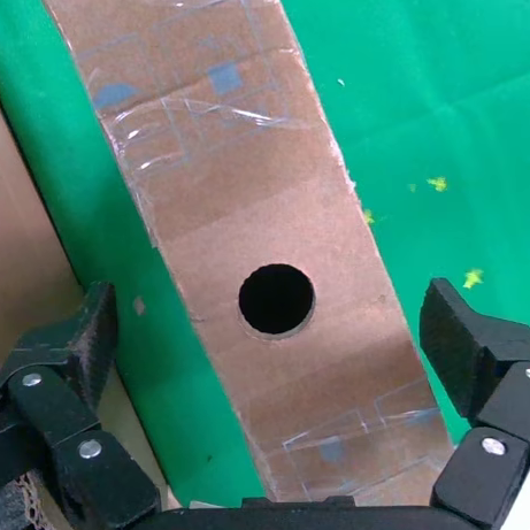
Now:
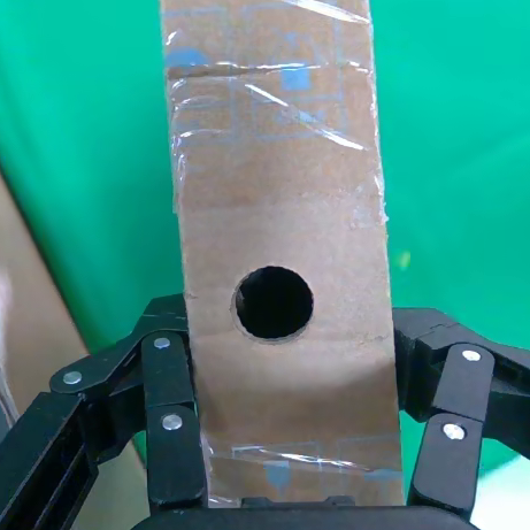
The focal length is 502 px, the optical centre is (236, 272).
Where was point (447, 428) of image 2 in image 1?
on the gripper
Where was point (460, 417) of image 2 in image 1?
on the gripper
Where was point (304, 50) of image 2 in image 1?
moved
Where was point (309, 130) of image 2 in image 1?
moved
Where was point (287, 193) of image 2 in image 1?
moved
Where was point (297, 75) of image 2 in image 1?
moved
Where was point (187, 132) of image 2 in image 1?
moved
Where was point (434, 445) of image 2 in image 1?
on the gripper
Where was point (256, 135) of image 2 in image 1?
moved
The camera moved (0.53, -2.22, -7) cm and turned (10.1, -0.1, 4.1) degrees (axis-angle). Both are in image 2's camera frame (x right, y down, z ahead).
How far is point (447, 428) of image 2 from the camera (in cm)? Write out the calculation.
Same point in image 1: it moves with the camera, so can't triangulate
Estimated depth: about 9.2 cm
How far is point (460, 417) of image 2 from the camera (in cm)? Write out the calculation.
Same point in image 1: it moves with the camera, so can't triangulate
Estimated depth: about 9.4 cm
